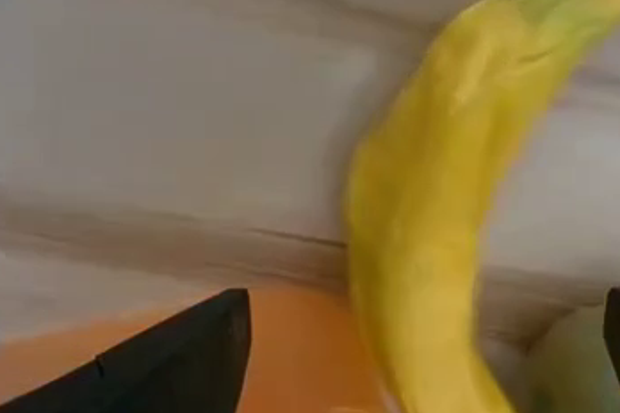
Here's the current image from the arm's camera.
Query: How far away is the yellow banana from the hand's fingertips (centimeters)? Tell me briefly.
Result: The straight-line distance between the gripper tips and the yellow banana is 3.0 cm.
